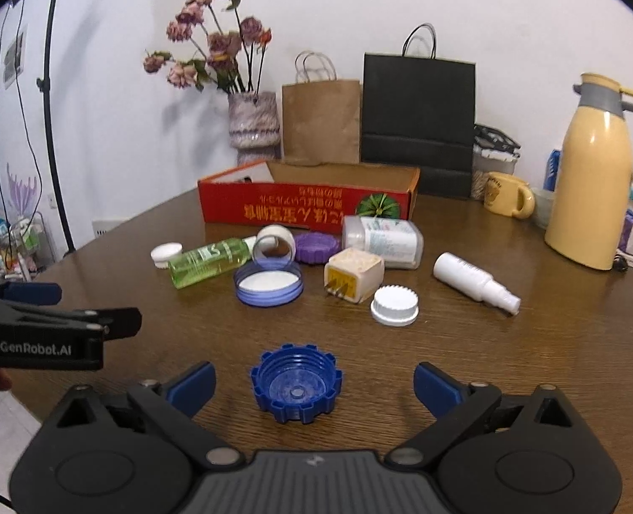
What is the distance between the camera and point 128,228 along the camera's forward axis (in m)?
0.51

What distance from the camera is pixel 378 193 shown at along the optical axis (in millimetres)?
385

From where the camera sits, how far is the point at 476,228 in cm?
47.7

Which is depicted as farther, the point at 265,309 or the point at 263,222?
the point at 263,222

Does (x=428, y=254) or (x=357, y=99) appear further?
(x=357, y=99)

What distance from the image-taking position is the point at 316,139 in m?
0.74

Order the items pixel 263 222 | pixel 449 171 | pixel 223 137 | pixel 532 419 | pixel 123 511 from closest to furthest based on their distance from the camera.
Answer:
1. pixel 123 511
2. pixel 532 419
3. pixel 263 222
4. pixel 449 171
5. pixel 223 137

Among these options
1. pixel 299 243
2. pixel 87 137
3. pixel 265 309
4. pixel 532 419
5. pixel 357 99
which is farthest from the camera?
pixel 87 137

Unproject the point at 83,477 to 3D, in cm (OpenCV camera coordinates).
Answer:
(-4.4, 3.9, 3.4)

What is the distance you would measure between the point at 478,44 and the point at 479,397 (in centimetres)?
85.8

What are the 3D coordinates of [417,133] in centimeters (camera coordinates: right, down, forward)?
(22.1, -27.7, 63.1)

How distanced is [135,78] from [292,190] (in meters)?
0.92

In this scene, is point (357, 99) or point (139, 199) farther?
point (139, 199)

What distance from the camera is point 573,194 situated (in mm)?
352

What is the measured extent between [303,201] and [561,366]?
362 millimetres

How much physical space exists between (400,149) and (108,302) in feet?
2.06

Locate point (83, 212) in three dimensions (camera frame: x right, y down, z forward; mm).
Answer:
(-1100, -245, 1173)

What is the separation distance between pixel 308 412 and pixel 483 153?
26.11 inches

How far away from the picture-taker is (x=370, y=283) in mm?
280

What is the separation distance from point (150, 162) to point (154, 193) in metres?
0.12

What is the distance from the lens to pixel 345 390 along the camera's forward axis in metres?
0.19

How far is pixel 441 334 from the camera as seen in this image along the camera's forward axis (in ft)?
0.78

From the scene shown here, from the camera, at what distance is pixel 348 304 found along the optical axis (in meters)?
0.28
